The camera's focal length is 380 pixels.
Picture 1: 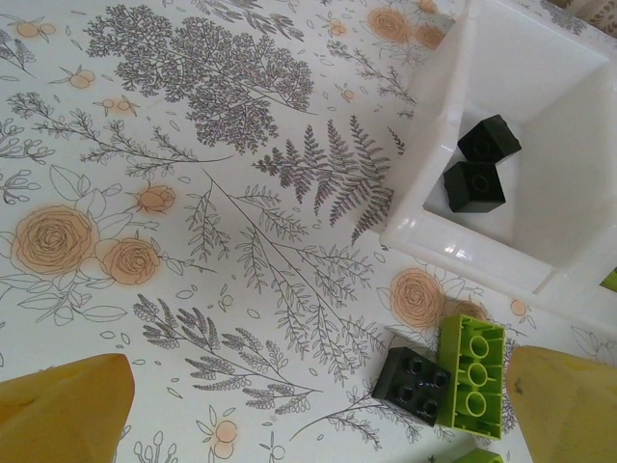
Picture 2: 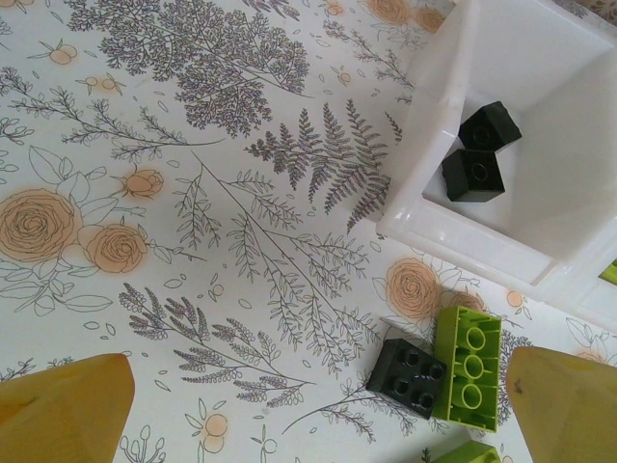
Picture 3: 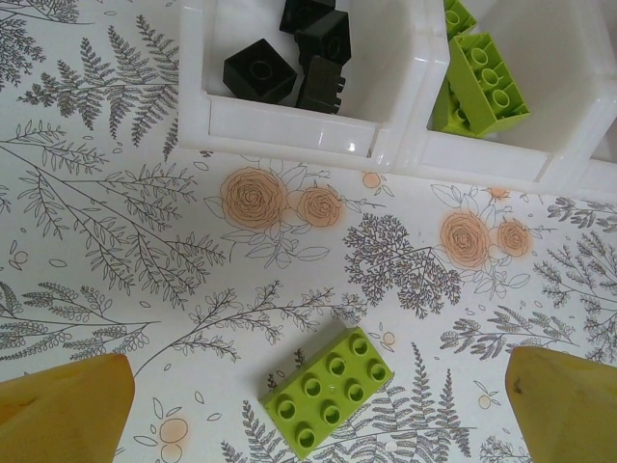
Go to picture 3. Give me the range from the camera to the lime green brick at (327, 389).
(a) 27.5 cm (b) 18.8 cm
b
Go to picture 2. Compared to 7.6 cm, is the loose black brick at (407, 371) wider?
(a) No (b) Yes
a
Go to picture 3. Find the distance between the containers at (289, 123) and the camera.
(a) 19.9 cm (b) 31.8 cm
a
